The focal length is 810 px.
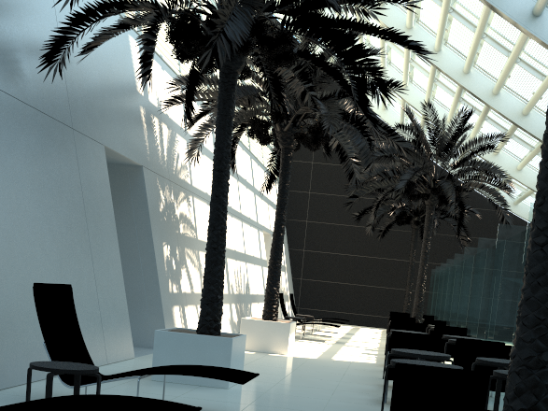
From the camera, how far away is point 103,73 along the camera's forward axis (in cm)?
1383

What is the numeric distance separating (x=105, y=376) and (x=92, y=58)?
6.55m

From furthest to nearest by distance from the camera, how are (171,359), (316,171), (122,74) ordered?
1. (316,171)
2. (122,74)
3. (171,359)

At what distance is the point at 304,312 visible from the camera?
116 feet

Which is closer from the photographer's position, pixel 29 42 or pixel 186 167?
pixel 29 42

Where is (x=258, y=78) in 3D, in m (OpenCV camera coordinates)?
(-0.27, -2.30, 16.27)

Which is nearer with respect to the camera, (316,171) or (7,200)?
(7,200)

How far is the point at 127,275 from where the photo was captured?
15.0m

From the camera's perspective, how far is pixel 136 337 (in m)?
14.8

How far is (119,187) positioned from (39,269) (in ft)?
17.4

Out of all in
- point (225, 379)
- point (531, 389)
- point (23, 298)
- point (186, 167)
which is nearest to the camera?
point (531, 389)

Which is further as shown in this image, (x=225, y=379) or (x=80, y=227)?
(x=80, y=227)

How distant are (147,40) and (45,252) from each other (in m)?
2.82

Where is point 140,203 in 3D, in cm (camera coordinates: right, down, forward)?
(-237, -1, 1509)

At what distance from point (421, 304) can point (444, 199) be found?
301 cm

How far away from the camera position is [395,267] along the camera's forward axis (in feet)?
114

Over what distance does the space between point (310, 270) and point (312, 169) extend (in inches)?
167

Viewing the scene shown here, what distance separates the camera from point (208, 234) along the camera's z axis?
36.0ft

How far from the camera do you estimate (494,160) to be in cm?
2829

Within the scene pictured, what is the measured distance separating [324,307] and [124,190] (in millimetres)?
21023

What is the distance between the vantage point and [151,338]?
14.8 meters

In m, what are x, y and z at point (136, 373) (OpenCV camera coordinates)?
(-1.31, 1.57, 7.70)

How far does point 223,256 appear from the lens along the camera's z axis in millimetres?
10904
